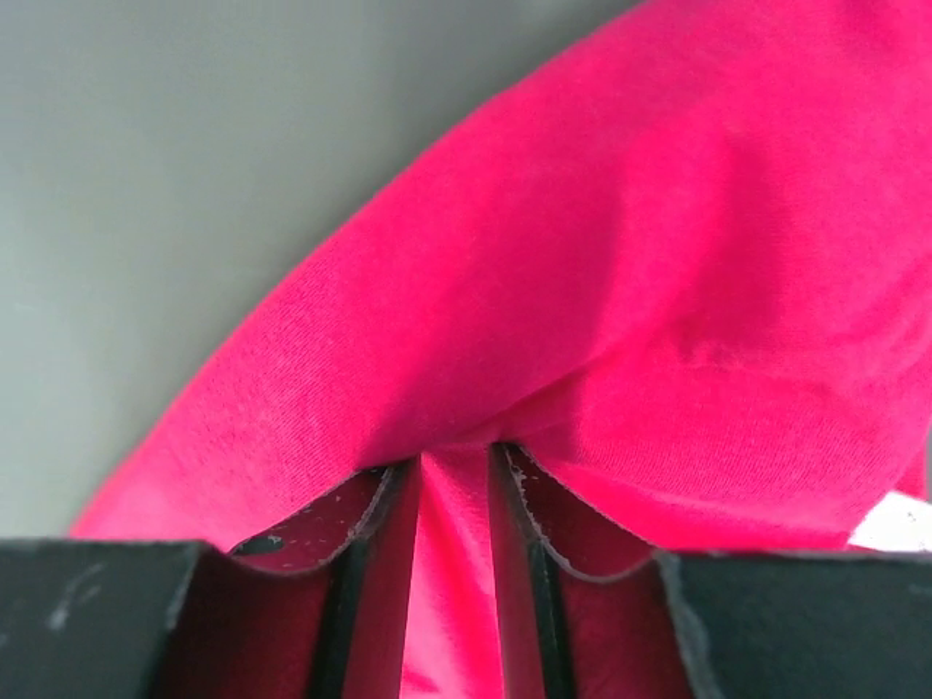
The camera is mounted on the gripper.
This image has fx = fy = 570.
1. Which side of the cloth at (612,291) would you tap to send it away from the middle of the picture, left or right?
left
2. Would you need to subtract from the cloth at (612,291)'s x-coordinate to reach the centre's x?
yes
